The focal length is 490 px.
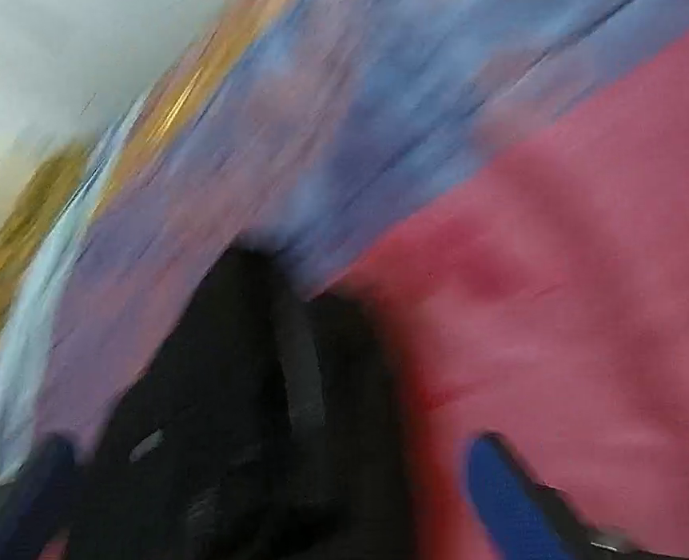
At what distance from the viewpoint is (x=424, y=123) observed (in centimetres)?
31.6

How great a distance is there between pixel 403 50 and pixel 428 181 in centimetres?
17.1

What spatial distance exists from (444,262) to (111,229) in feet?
2.679

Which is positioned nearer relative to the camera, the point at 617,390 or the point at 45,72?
the point at 617,390

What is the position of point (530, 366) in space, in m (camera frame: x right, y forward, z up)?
(0.072, 0.179, -0.032)

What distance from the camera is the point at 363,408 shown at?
211mm

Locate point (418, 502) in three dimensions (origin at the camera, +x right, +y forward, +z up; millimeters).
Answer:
(32, 182, -88)

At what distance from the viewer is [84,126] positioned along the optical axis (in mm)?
2411

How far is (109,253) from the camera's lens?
2.565 ft

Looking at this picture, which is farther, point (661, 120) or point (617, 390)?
point (661, 120)

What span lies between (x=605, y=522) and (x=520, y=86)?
229 millimetres

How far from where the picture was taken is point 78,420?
51.5 centimetres

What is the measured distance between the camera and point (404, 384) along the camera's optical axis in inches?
8.75

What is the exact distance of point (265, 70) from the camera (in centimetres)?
65.1

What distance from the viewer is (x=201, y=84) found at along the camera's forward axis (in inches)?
37.98

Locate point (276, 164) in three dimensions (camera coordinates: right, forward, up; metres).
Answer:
(-0.062, 0.459, 0.110)

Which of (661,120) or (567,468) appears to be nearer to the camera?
(567,468)

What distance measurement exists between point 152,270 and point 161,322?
11.7cm

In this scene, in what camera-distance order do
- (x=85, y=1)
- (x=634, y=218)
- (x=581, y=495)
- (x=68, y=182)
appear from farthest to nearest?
1. (x=85, y=1)
2. (x=68, y=182)
3. (x=634, y=218)
4. (x=581, y=495)

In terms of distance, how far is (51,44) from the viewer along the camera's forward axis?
2.034 metres

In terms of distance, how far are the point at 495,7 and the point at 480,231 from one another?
0.666 feet

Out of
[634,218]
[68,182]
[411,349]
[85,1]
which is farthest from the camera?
[85,1]

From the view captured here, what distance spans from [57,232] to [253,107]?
2.776 feet
